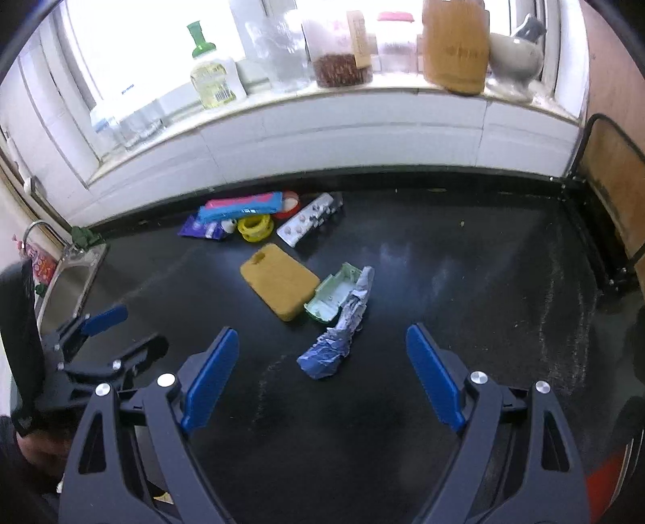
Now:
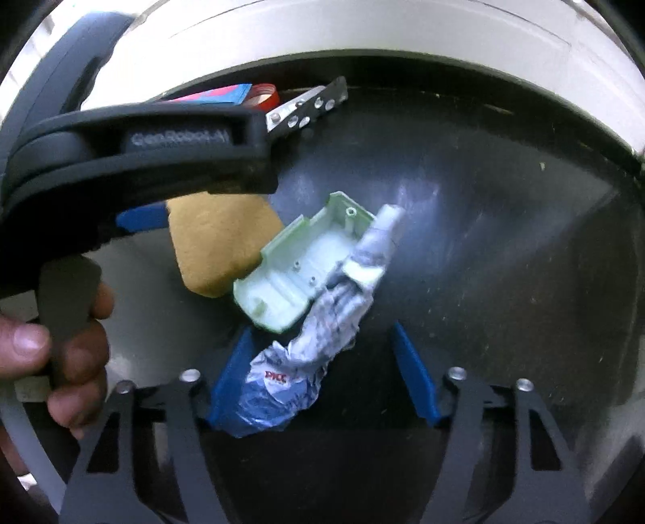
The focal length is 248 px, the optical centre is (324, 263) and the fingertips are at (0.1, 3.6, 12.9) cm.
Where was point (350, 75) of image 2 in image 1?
[343, 184]
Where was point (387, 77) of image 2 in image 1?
[365, 183]
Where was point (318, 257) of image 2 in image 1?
[339, 293]
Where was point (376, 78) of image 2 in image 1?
[359, 185]
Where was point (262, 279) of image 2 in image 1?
[316, 303]
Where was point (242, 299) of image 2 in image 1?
[310, 310]
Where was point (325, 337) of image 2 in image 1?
[349, 319]
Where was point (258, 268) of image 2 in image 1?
[314, 298]
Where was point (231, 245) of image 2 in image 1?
[297, 290]
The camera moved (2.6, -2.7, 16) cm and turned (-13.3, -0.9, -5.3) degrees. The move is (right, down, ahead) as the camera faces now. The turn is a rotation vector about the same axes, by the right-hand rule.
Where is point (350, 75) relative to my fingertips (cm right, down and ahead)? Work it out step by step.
Match in image 1: (343, 184)
Lens distortion: too large to triangulate
Estimated depth ≈ 19.1 cm
Right of the camera ≈ 2.6 cm
Down from the camera ≈ -18.6 cm
Offset = (right, down, depth) - fingertips = (2.6, -18.6, 19.1) - (0.1, 3.6, 12.9) = (2.5, -22.2, 6.2) cm
Is that point where the fingertips would close? no
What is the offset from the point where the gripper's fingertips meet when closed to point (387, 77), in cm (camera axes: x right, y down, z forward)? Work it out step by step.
Match in image 1: (365, 183)
Lens distortion: too large to triangulate
Estimated depth ≈ 18.4 cm
Right of the camera ≈ 6.1 cm
Down from the camera ≈ -18.2 cm
Offset = (right, down, depth) - fingertips = (6.1, -18.2, 18.4) - (0.1, 3.6, 12.9) = (6.0, -21.8, 5.5) cm
Is that point where the fingertips would close? no
